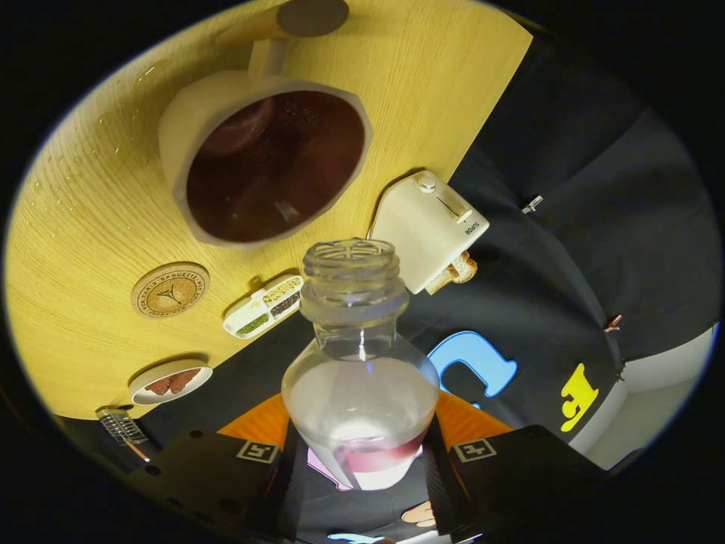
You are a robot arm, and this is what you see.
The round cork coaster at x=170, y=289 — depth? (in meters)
Estimated at 0.195 meters.
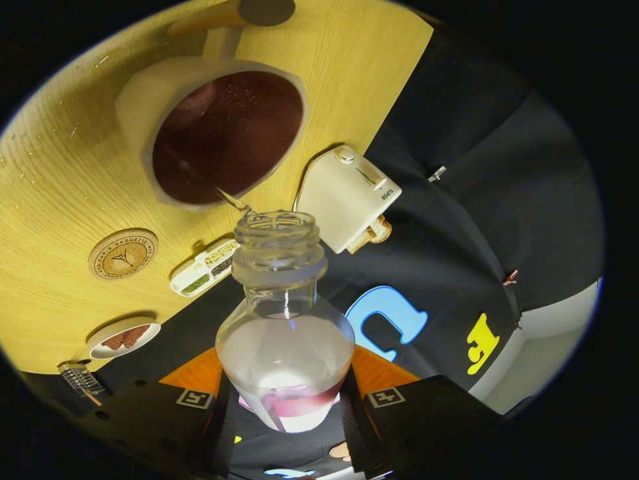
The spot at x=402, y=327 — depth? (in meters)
Estimated at 0.681 meters.
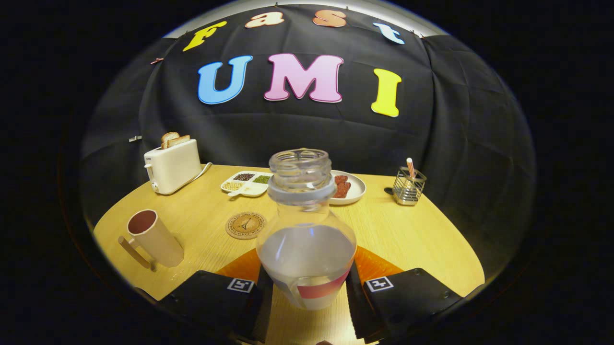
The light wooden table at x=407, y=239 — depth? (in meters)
Estimated at 0.257 meters.
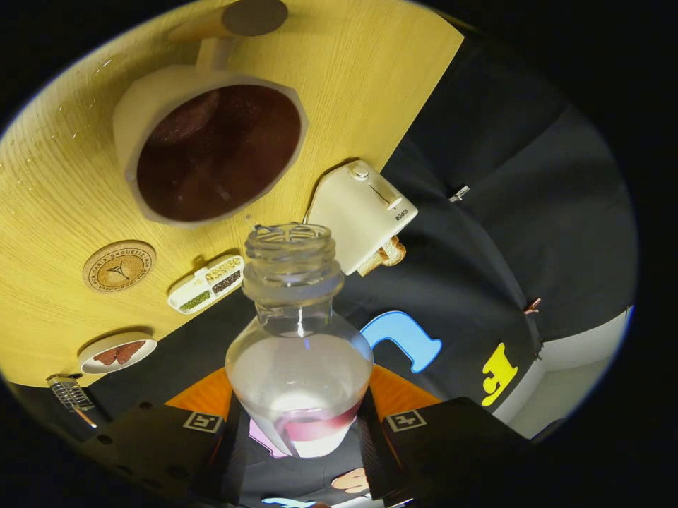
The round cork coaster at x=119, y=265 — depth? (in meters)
Estimated at 0.159 meters.
